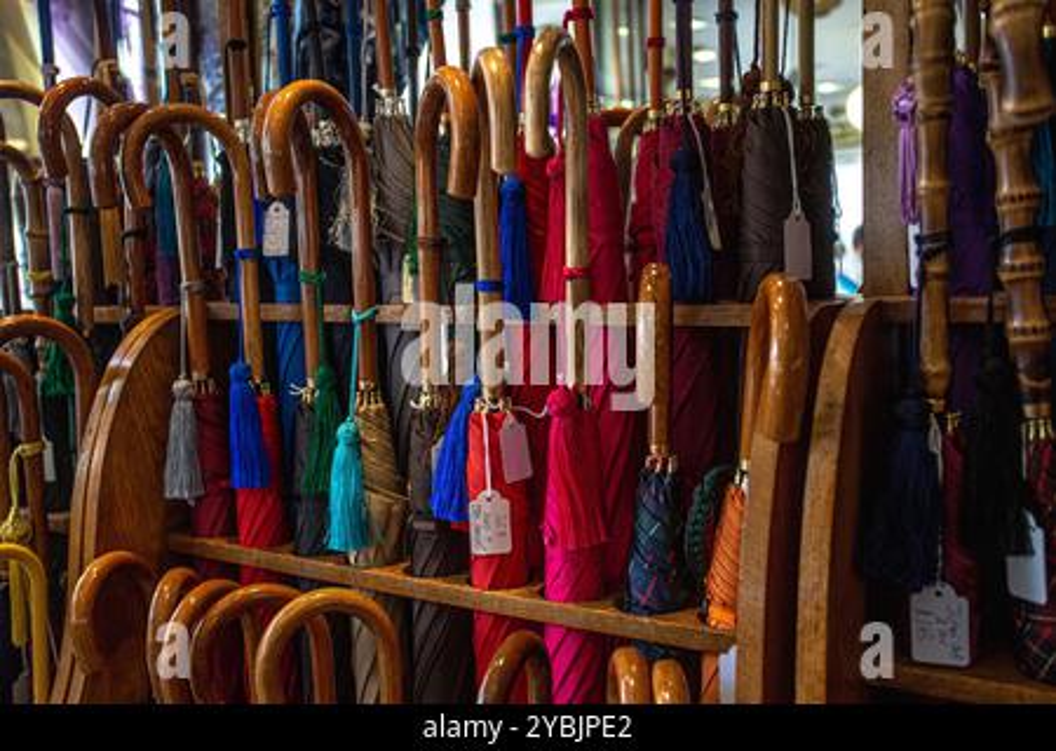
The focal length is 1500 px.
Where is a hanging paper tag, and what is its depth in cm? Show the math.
Position in the image: (1029, 569)
Edge pixels: (1029, 601), (1031, 515)
Size in the image = √((1031 - 1029)² + (601 - 515)²) = 86 px
Real size ≈ 6.6 cm
Depth = focal length × real size / size in the image = 1500 × 6.6 / 86 = 115.1 cm
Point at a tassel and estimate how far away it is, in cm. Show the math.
Position in the image: (906, 505)
Edge pixels: (899, 585), (918, 395)
Size in the image = √((918 - 899)² + (585 - 395)²) = 191 px
Real size ≈ 14.7 cm
Depth = focal length × real size / size in the image = 1500 × 14.7 / 191 = 115.4 cm
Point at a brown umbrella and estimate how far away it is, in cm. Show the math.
Position in the image: (432, 395)
Edge pixels: (437, 700), (442, 43)
Size in the image = √((442 - 437)² + (700 - 43)²) = 657 px
Real size ≈ 61.2 cm
Depth = focal length × real size / size in the image = 1500 × 61.2 / 657 = 139.7 cm
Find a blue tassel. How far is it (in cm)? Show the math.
Position in the image: (688, 231)
Edge pixels: (684, 144), (691, 301)
Size in the image = √((691 - 684)² + (301 - 144)²) = 157 px
Real size ≈ 13.6 cm
Depth = focal length × real size / size in the image = 1500 × 13.6 / 157 = 129.9 cm
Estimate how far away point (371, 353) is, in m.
1.438
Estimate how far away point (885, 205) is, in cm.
121.7
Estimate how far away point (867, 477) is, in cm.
120.1
